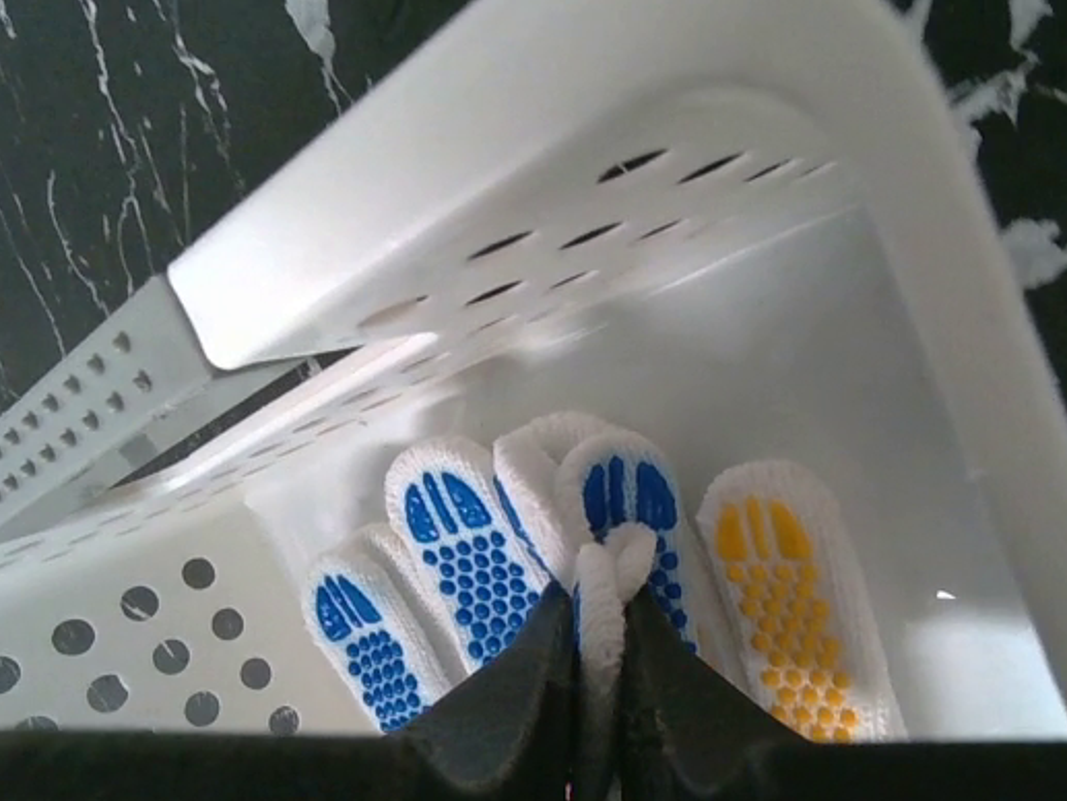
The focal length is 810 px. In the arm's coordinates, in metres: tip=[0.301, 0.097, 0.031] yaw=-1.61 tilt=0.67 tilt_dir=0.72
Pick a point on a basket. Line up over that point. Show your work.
Basket: at (446, 236)
Where the gripper would land: (646, 559)
Offset right in the image ~ 0.019 m, after correcting for the viewing angle (in raw pixels, the point is left of the landing spot)
Offset up in the image ~ 0.069 m
Image right, in the arm's axes = (cos(yaw), sin(yaw)) = (cos(-1.61), sin(-1.61)) = (-0.039, -0.999)
Image up, in the arm's axes = (-sin(yaw), cos(yaw)) = (0.999, -0.039)
Move = offset right * image right + offset up * image up = 0.019 * (-0.039, -0.999) + 0.069 * (0.999, -0.039) = (0.068, -0.022) m
Target = tip + move = (0.301, 0.097) + (0.068, -0.022) = (0.369, 0.075) m
Length of the move = sqrt(0.068**2 + (-0.022)**2) = 0.071 m
Lined up before the move (within 0.02 m)? 0.071 >= 0.02, so no
